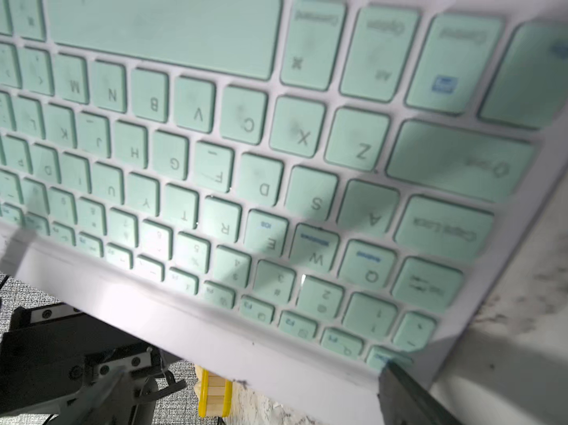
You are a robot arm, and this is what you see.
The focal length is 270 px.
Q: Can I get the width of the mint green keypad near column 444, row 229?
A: 1.4 centimeters
